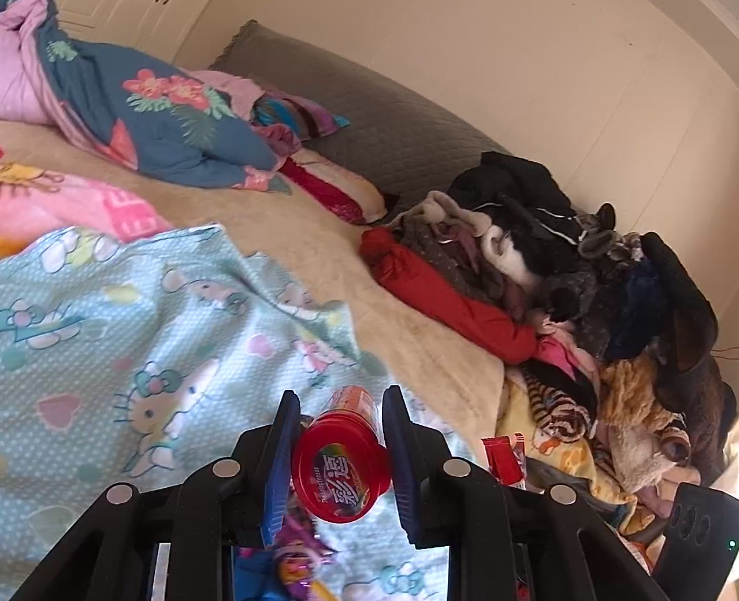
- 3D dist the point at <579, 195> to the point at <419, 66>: 1.037m
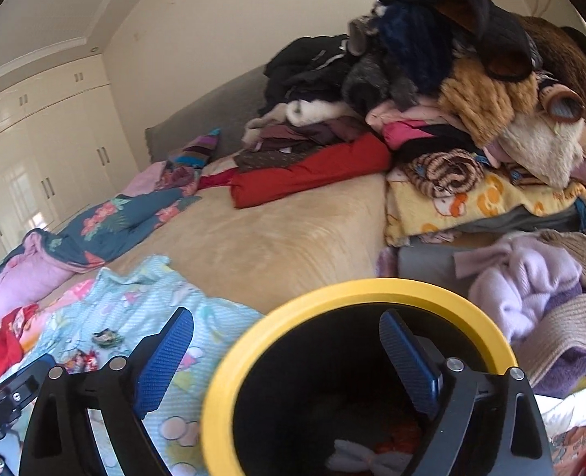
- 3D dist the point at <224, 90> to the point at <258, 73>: 0.291m
